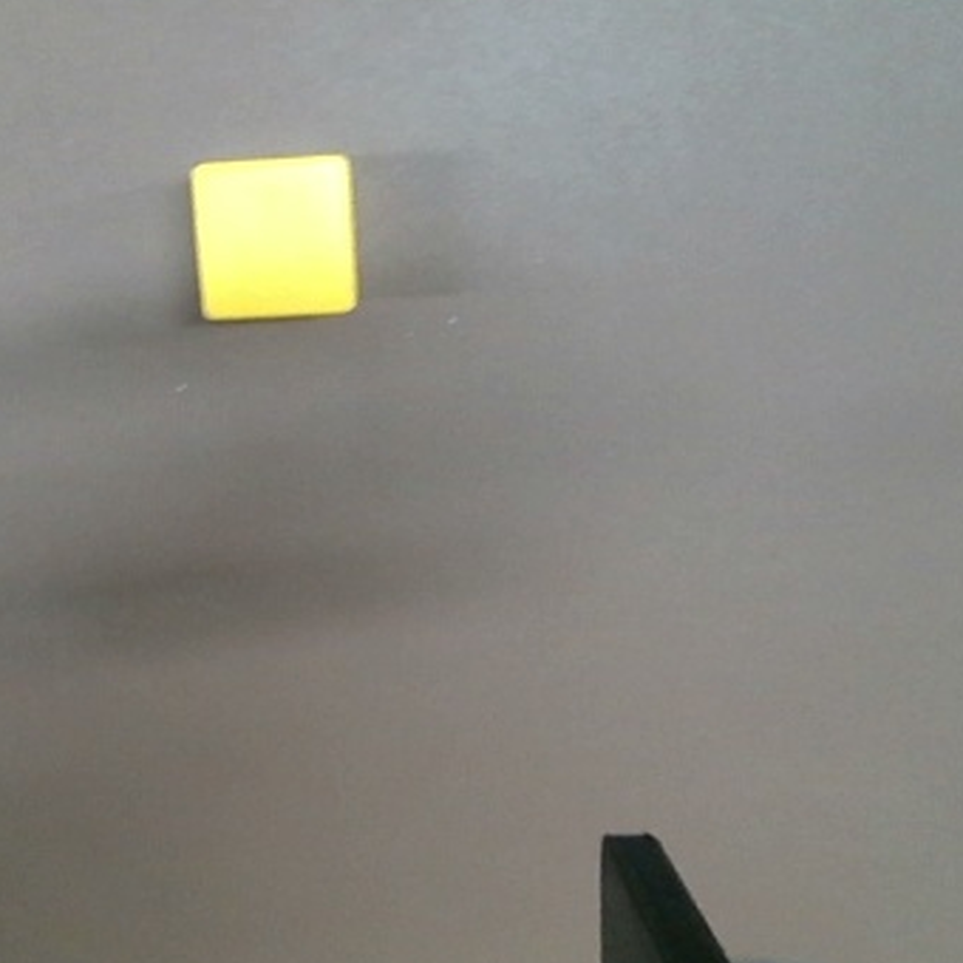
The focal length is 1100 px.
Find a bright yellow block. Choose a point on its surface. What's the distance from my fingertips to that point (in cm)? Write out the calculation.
Where the fingertips would meet: pixel (280, 859), depth ≈ 16.4 cm
Bright yellow block: pixel (273, 216), depth ≈ 35.6 cm
Forward = object depth − fingertip depth = 35.6 − 16.4 = 19.2 cm
Right of the fingertips ≈ -1.5 cm
Down from the fingertips ≈ -13.9 cm
Distance = √(forward² + right² + down²) = √(19.2² + (-1.5)² + (-13.9)²) = 23.8 cm
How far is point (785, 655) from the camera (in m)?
0.43
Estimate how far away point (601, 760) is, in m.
0.45
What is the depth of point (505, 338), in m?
0.41
